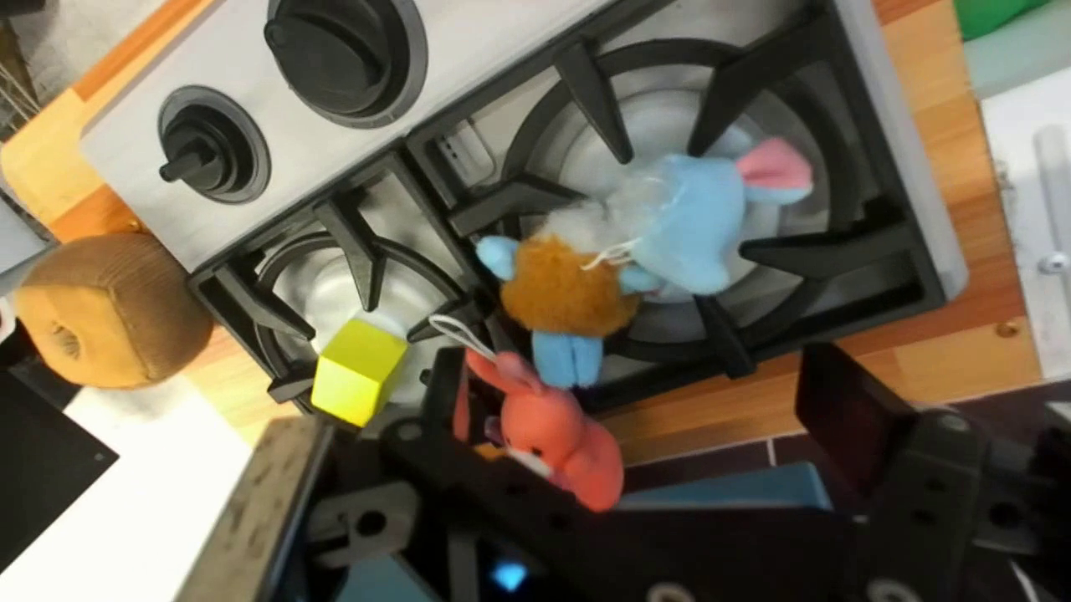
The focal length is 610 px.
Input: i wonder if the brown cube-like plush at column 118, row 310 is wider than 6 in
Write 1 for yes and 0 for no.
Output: 0
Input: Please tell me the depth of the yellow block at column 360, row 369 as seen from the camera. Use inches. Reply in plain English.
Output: In this image, the depth of the yellow block at column 360, row 369 is roughly 9.7 in.
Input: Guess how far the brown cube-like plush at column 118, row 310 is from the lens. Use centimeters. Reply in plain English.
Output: Looking through the camera, the brown cube-like plush at column 118, row 310 is about 26.2 cm away.
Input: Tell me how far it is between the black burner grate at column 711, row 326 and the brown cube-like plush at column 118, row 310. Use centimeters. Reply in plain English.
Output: The black burner grate at column 711, row 326 and the brown cube-like plush at column 118, row 310 are 24.4 cm apart.
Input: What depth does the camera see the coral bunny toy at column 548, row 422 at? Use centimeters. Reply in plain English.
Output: The camera is separated from the coral bunny toy at column 548, row 422 by 22.9 cm.
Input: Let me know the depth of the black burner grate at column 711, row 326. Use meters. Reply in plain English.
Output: Seen from the camera, the black burner grate at column 711, row 326 lies at a depth of 0.212 m.
